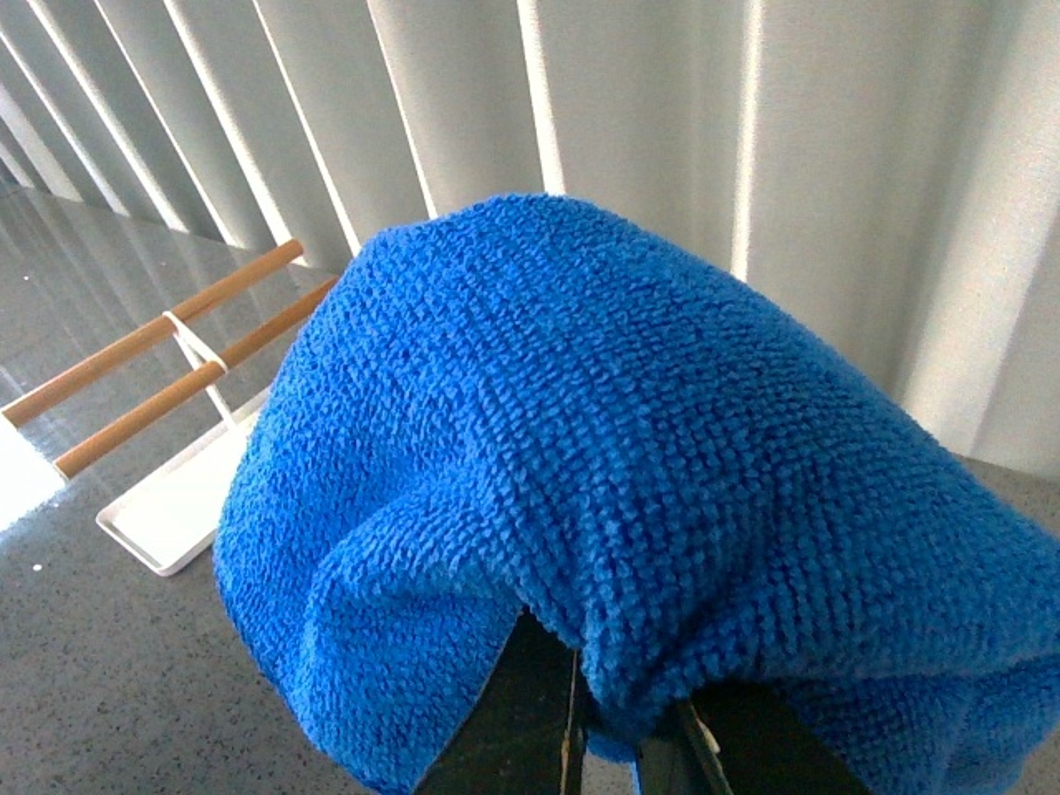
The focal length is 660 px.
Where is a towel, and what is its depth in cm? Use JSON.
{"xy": [630, 481], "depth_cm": 6.9}
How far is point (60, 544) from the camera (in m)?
0.518
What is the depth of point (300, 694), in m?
0.110
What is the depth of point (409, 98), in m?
0.552
